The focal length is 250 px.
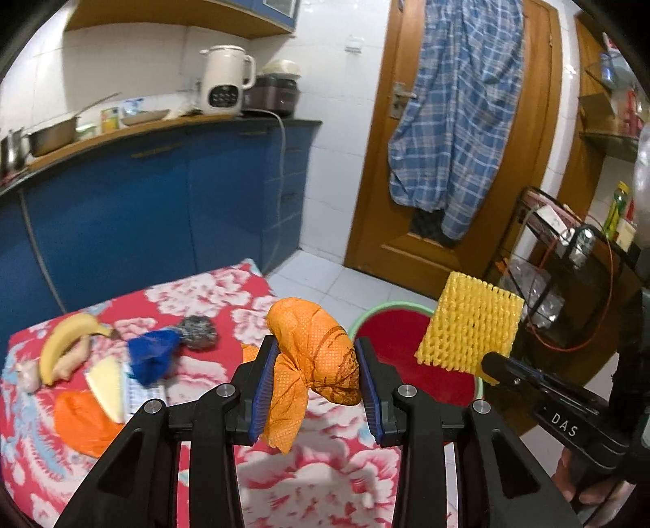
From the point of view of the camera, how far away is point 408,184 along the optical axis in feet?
3.425

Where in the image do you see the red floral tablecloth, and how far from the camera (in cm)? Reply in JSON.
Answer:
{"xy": [211, 293], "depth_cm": 37.6}

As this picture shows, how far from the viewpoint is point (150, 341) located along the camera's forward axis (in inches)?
8.91

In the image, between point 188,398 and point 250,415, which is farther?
point 188,398

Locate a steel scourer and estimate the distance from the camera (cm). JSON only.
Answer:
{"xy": [199, 331], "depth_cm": 27.0}

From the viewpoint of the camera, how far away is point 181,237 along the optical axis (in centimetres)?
67.2

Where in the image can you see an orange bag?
[81, 418]

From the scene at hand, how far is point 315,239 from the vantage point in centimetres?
147.2

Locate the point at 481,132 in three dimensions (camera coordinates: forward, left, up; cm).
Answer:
(78.0, -69.6, 62.6)

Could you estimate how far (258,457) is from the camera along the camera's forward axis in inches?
7.67

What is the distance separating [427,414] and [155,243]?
0.727 meters

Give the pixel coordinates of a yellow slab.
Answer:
(108, 384)

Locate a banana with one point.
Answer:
(65,337)

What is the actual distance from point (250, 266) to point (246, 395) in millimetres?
393

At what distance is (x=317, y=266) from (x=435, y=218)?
2.293 feet

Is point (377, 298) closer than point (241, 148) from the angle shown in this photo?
No

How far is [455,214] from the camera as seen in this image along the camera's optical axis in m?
0.967

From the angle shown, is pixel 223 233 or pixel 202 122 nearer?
pixel 202 122

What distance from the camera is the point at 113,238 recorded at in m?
0.448

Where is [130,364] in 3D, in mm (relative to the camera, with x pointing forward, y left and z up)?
(192, 195, -89)

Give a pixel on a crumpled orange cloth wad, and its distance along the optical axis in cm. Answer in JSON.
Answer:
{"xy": [317, 358], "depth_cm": 10.5}

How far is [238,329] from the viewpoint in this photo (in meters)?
0.328

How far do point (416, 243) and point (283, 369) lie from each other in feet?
4.035
